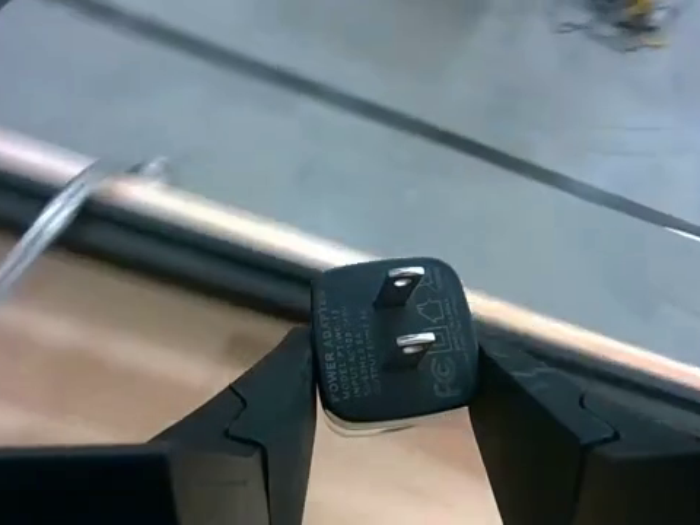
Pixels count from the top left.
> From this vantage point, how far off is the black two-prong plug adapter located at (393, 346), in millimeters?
about 90 mm
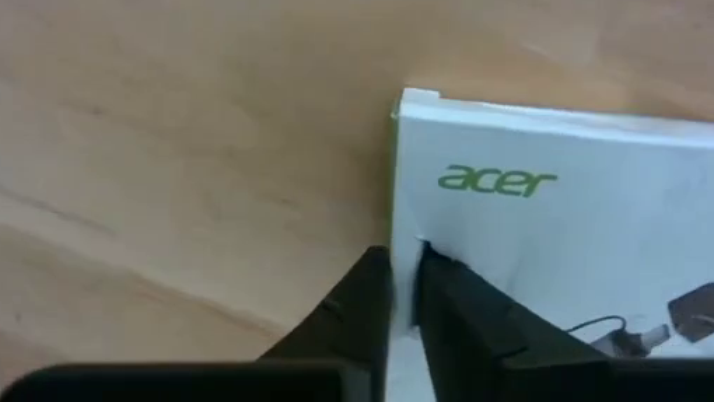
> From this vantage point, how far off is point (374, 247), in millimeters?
about 104 mm
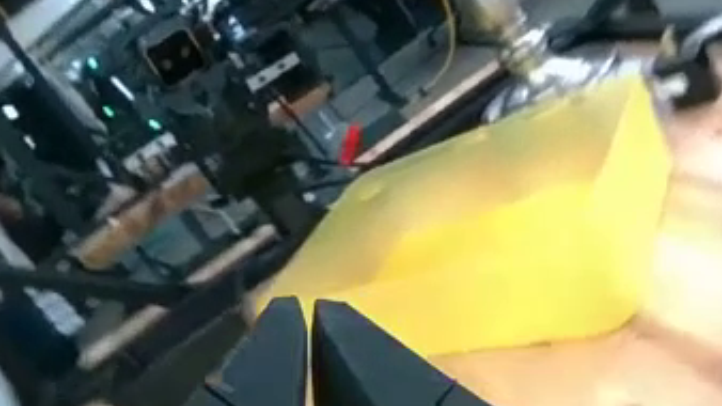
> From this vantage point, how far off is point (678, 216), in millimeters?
about 444 mm
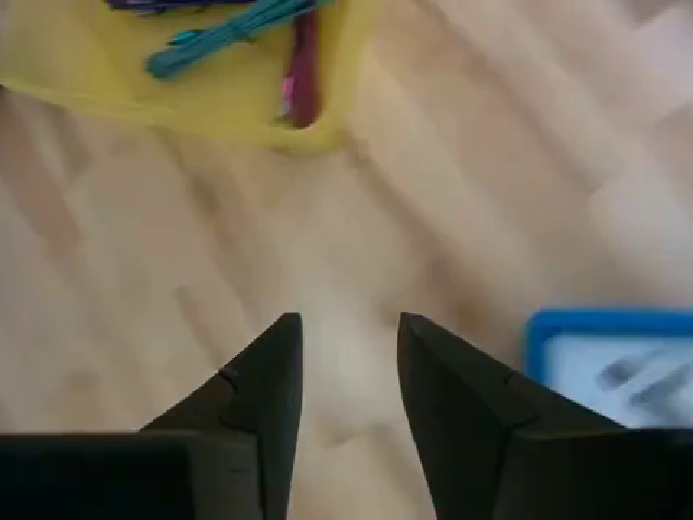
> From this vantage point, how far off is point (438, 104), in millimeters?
about 321 mm
